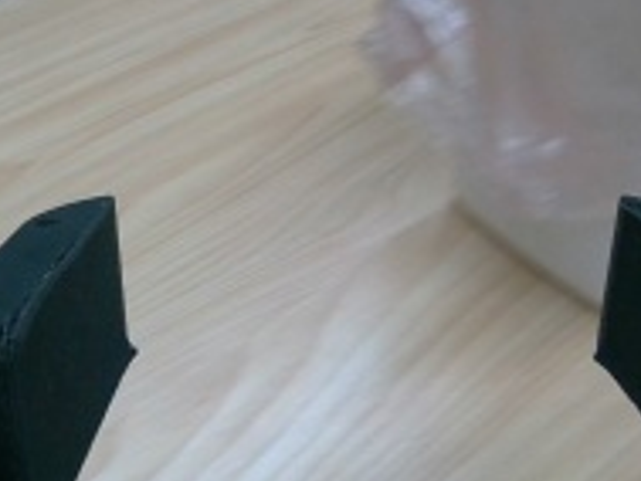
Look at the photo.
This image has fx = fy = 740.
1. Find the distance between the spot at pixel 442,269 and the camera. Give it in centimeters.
28.7 cm
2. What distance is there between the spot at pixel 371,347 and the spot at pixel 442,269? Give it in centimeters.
4.6 cm
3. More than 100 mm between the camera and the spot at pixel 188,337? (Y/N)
Y
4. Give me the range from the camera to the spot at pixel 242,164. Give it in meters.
0.339 m
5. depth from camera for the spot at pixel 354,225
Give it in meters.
0.307 m
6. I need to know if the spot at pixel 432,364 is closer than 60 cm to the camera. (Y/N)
Y
